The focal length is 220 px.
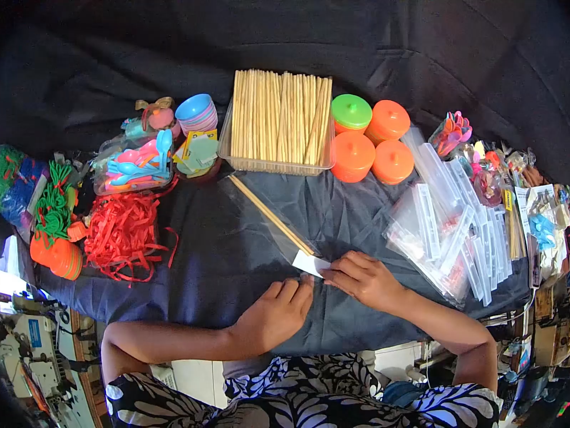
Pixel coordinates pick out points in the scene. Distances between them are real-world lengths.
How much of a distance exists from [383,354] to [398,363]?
0.413ft

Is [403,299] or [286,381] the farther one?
[286,381]

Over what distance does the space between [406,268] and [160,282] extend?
1.421 feet

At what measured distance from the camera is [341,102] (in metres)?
0.367

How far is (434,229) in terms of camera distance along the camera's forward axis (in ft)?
1.156

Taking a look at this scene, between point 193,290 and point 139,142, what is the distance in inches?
13.32

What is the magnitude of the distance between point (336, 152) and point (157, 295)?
0.396 m

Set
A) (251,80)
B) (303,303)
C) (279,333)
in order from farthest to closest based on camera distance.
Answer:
(251,80) > (303,303) > (279,333)

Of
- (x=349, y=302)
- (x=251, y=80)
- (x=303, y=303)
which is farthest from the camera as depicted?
(x=251, y=80)

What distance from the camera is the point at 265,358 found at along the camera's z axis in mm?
410

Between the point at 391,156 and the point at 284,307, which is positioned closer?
the point at 284,307

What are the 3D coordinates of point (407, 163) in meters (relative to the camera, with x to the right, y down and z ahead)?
(0.230, -0.095, 0.360)

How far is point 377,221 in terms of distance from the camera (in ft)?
1.218

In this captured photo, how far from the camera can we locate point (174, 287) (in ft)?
1.043

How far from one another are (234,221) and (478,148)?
2.170 feet

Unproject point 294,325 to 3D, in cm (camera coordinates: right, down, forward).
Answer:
(1.1, 14.6, 26.3)

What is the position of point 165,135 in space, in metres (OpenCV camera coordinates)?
(-0.232, -0.151, 0.360)

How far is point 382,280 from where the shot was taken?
0.916ft

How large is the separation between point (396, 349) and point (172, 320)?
1.114 metres

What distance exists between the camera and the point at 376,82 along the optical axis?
35.7 cm

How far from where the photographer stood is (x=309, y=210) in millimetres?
381

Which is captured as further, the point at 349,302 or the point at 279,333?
the point at 349,302

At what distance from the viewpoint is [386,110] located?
36.2 centimetres
